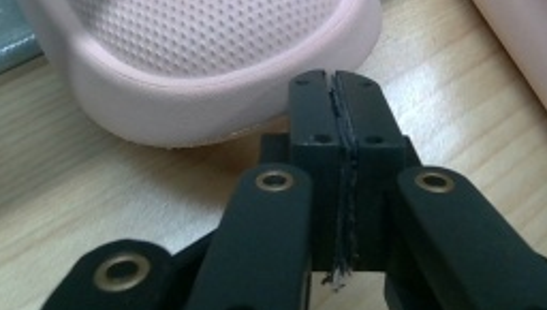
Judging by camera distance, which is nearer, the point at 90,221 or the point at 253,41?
the point at 253,41

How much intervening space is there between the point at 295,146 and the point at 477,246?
0.109 ft

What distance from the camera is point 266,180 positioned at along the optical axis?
0.076 metres

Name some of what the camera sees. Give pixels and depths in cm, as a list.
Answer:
- slipper (199, 1): 11.1 cm

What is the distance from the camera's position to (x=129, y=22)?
0.361 feet

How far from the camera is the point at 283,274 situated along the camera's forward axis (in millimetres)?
57

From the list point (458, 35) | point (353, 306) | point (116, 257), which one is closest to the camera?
point (116, 257)

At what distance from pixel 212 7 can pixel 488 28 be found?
3.98 inches

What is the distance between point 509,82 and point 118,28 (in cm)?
12.1

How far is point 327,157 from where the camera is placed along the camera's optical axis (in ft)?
0.260

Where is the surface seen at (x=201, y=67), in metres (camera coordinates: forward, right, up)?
(0.108, -0.017, 0.021)

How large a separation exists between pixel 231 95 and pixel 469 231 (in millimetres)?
55

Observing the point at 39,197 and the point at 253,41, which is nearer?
the point at 253,41

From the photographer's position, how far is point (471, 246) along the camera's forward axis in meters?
0.060

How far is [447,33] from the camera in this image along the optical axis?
155 millimetres

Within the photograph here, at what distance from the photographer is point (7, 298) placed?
0.404ft

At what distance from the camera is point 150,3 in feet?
0.365

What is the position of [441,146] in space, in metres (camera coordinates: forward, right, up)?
(0.139, 0.051, 0.003)
